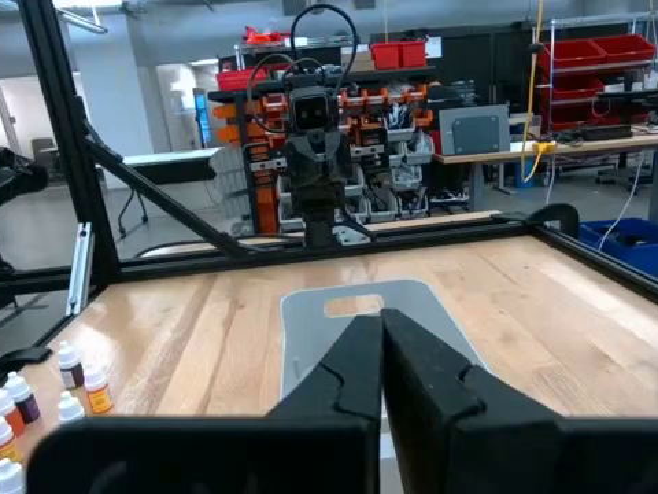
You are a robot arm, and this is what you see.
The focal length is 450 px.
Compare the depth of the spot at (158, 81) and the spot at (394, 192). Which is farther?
spot at (158, 81)
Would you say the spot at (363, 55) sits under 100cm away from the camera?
no
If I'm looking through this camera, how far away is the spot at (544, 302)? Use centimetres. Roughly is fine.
53
